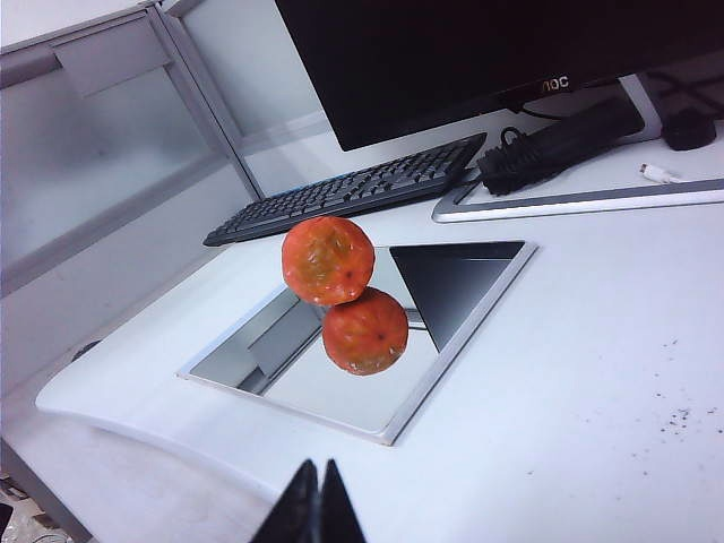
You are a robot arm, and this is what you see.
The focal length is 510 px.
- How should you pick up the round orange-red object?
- Grip it gently around its sides so that it isn't squashed and doesn't roll away.
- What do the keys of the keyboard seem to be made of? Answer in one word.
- Plastic
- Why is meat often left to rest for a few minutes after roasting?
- Resting lets the juices settle back into the meat, so less runs out when it's carved.
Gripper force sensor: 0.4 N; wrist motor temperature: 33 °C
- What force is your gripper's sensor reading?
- My gripper's force sensor is reading 0.4 N.
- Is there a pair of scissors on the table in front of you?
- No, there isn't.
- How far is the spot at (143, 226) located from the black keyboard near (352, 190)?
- 45.6 centimetres
